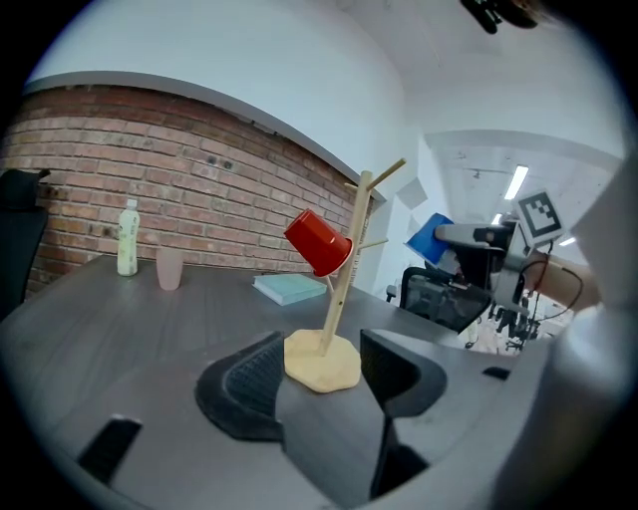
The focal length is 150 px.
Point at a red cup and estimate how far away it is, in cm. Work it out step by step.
Location: (326, 250)
Opposite edges: (295, 220), (341, 265)
Size in the image = √((341 - 295)² + (265 - 220)²) = 64 px
True size ≈ 8.2 cm
Distance from the camera = focal length × true size / size in the image = 150 × 8.2 / 64 = 19.2 cm
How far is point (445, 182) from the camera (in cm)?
261.3
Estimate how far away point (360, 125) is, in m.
0.75
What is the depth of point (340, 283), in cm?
23.6
